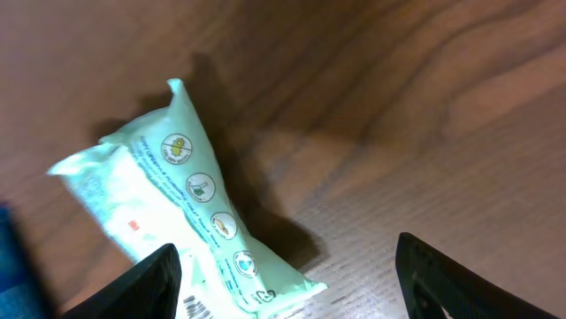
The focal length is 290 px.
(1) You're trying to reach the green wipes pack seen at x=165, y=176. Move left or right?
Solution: Left
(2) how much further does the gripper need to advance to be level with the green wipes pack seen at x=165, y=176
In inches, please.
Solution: 1.3 in
